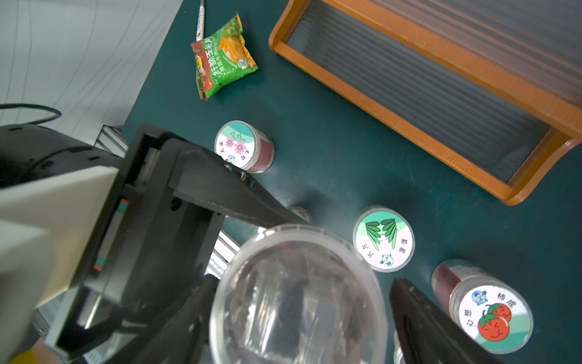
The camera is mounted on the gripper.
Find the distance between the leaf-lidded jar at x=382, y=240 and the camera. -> approx. 29.5 centimeters
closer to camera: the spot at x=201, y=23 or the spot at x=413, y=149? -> the spot at x=413, y=149
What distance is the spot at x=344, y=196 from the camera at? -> approx. 39.5 centimeters
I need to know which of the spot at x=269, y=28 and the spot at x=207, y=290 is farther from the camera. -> the spot at x=269, y=28
